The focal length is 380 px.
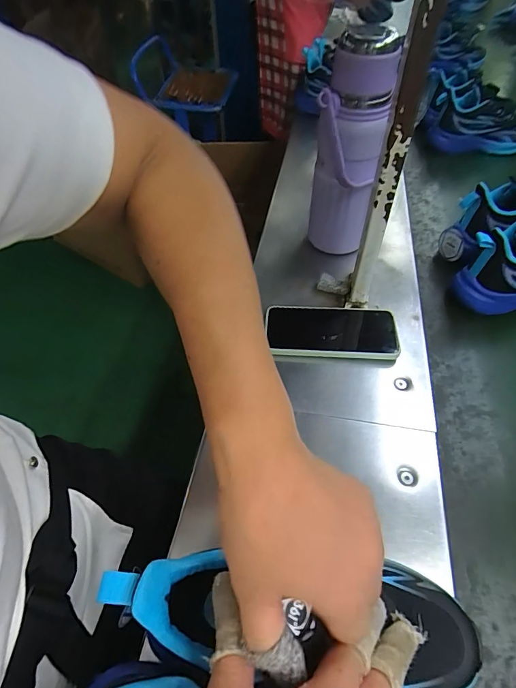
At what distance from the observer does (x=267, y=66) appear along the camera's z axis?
1334mm

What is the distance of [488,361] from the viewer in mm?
479

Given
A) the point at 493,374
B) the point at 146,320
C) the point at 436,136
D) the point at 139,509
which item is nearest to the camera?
the point at 139,509

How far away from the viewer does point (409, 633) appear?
0.230 m

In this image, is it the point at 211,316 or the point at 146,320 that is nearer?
the point at 211,316

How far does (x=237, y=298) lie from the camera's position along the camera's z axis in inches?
8.03

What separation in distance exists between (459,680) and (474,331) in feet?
1.304

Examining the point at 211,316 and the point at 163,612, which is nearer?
the point at 211,316

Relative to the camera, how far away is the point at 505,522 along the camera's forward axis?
35.9 centimetres

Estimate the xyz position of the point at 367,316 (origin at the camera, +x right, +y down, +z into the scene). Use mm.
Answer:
(142, -36, 495)

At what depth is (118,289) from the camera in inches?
62.17

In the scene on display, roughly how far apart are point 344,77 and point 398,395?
1.258 feet

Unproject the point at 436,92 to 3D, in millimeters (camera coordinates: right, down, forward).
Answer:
(380, -537, 814)

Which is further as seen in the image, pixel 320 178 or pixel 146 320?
pixel 146 320

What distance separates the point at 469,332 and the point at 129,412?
1.321m

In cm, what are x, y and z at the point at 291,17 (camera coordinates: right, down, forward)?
(9.9, -95.5, 111.4)

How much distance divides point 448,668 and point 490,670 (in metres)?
0.089

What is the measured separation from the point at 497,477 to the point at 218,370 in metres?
0.349

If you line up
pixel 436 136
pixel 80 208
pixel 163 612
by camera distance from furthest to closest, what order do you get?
pixel 436 136 > pixel 163 612 > pixel 80 208

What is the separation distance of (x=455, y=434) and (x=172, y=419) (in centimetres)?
127.3

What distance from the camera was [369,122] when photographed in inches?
17.33

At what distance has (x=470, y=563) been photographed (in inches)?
13.21

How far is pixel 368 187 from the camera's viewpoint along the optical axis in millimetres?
489
